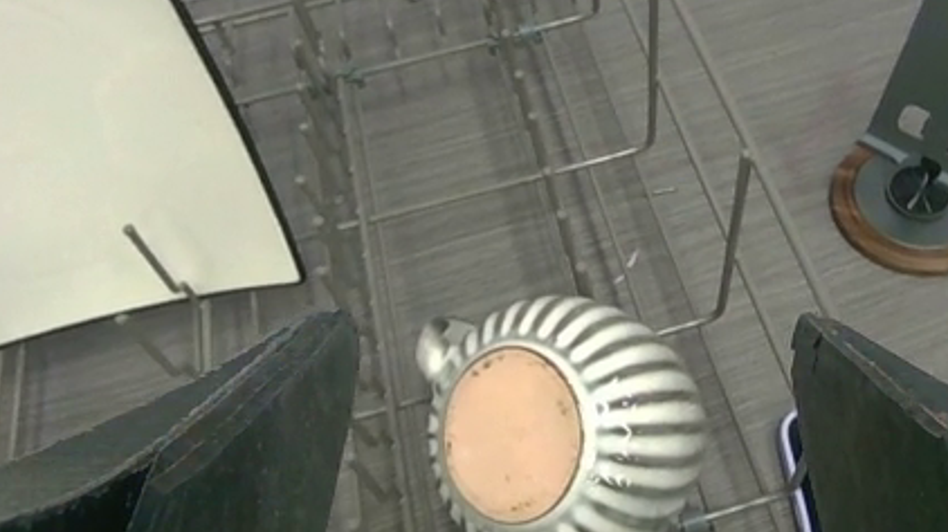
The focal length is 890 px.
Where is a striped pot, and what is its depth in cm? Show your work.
Position in the image: (569, 420)
Endpoints: (433, 457), (701, 413)
Apparent span = sqrt((701 - 433)^2 + (457 - 413)^2) = 272 px
Physical span: about 9.7 cm
Distance = focal length * physical span / apparent span = 890 * 9.7 / 272 = 31.7 cm
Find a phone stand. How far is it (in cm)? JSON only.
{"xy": [913, 194], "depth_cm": 47.9}
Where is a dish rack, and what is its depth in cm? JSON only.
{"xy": [448, 28], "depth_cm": 58.8}
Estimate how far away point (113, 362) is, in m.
0.45
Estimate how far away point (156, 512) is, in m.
0.08
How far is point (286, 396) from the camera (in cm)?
11.2
